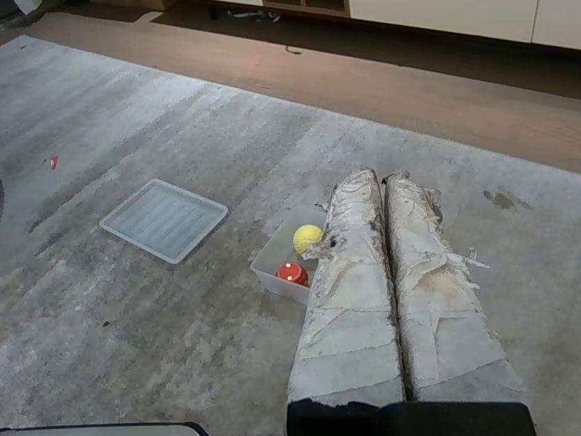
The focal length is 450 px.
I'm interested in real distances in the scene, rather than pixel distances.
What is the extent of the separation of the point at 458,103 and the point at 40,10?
2185mm

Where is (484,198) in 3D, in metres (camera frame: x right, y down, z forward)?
(0.436, -0.044, 0.970)

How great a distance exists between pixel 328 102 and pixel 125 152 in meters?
0.616

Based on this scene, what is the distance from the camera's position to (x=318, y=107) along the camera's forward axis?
135.6 cm

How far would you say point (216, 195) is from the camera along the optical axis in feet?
3.771

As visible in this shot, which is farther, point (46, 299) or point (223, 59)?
point (223, 59)

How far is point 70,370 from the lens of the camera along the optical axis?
0.886 meters

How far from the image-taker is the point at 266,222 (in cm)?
105.2

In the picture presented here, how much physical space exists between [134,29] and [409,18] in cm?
128.3

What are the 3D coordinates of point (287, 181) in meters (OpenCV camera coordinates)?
(-0.008, -0.091, 1.137)

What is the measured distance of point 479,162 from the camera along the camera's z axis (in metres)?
1.053

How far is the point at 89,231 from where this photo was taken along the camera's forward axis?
114.9 cm

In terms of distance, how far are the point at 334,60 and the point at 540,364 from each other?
1186 millimetres

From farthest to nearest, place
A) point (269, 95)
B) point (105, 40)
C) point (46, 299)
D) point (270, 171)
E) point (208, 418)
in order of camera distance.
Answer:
point (105, 40), point (269, 95), point (270, 171), point (46, 299), point (208, 418)

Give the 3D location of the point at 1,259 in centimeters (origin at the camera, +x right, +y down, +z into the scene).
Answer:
(-68.3, 9.8, 114.3)

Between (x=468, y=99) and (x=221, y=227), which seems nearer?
(x=221, y=227)

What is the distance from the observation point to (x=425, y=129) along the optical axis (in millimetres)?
1185

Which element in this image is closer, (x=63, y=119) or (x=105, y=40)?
(x=63, y=119)

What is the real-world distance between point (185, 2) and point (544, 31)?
1671 mm

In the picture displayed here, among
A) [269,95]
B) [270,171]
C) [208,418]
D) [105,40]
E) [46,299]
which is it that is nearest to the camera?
[208,418]

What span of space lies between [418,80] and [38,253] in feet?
3.748

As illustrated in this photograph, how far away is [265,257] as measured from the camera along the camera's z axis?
37.98 inches

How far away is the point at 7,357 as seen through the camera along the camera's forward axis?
93.4cm
